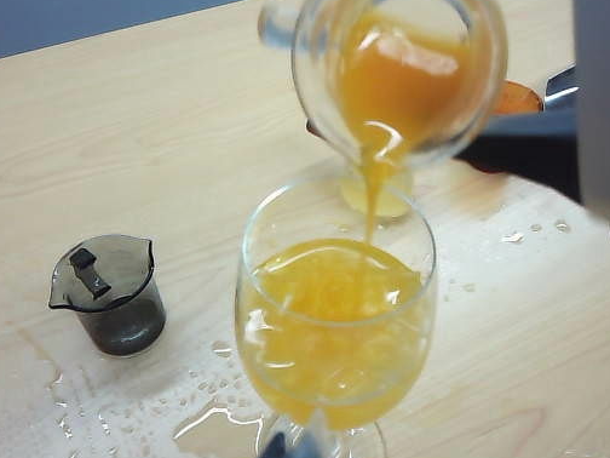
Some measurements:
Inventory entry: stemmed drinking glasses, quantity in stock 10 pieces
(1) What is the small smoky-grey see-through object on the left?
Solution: It's a small tinted cup with pouring spouts on its rim.
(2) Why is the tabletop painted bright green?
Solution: The tabletop isn't green; it's a pale wood colour.
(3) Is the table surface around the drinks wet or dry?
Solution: Wet
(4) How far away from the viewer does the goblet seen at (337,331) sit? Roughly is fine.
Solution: 0.19 m
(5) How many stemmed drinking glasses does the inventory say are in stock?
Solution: The inventory lists 10 pieces in stock.
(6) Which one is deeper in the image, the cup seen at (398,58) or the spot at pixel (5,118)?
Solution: the spot at pixel (5,118)
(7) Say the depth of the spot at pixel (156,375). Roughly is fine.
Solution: 0.37 m
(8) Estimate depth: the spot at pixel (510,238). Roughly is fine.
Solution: 0.44 m
